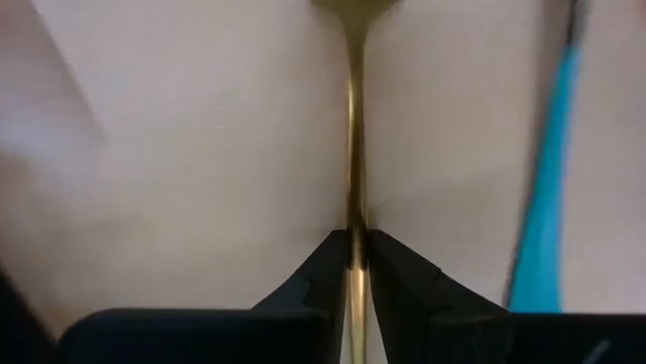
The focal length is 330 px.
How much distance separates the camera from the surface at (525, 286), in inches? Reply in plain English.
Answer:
From the viewpoint of this photo, the surface at (525, 286) is 4.6 inches away.
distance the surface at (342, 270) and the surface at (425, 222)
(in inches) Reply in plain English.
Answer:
The real-world distance between the surface at (342, 270) and the surface at (425, 222) is approximately 1.8 inches.
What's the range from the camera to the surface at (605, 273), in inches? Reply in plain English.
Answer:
Along the camera's viewing axis, the surface at (605, 273) is 4.5 inches out.
